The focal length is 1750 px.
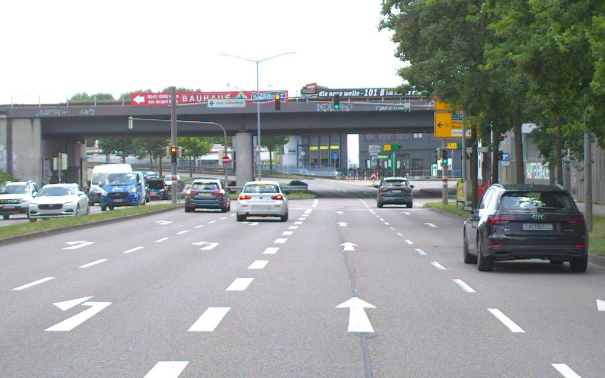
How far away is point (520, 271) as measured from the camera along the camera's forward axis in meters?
27.2

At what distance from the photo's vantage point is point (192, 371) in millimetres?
13612

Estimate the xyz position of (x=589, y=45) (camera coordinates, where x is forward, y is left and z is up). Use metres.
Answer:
(35.04, -5.78, 2.87)

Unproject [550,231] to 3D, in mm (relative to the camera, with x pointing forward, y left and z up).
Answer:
(27042, -3849, -650)

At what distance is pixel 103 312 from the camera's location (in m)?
19.3

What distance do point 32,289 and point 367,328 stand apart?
23.2 feet

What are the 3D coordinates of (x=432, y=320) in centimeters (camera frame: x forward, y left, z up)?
(1856, -139, -140)

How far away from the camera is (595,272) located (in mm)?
27397

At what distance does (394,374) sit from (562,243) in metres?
14.0

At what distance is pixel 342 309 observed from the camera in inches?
772

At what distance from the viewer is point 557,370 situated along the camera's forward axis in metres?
13.8

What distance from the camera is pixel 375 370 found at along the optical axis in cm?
1374

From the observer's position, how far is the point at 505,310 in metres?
19.8

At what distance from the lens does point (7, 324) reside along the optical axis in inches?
689

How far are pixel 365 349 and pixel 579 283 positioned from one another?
10.2 m
